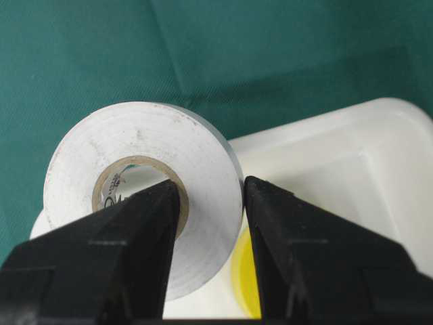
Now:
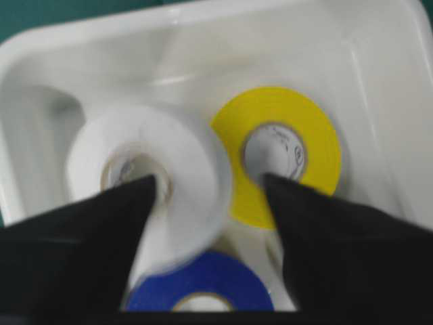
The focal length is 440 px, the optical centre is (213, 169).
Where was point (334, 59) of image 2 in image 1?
[353, 150]
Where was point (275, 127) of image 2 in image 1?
hidden
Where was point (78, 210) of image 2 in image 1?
on the gripper
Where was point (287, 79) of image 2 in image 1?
[309, 173]
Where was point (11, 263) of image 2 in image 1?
on the gripper
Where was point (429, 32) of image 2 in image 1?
out of view
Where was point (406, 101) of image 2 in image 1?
[427, 195]
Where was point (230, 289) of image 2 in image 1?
out of view
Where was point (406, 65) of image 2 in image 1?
[425, 162]
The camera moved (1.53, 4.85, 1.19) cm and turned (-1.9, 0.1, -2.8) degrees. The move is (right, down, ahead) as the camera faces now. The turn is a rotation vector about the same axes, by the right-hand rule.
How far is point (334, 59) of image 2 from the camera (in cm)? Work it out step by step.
Match in image 1: (353, 150)
Lens distortion: small
Without the rotation = (353, 150) rotated by (1.9, -0.1, 2.8) degrees = (354, 142)
Disparity in y = 142 − 59 = 83 px
Pixels from centre = 142 − 169 = -27 px
Depth = (focal length × move down − pixels from centre × move ahead) ÷ disparity = (440 × 4.85 − (-27) × 1.19) ÷ 83 = (2134 − (-32.13)) ÷ 83 = 2166.13 ÷ 83 = 26.1 cm
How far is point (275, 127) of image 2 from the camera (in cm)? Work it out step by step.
Match in image 1: hidden, so can't triangulate
Estimated depth ≈ 23.1 cm
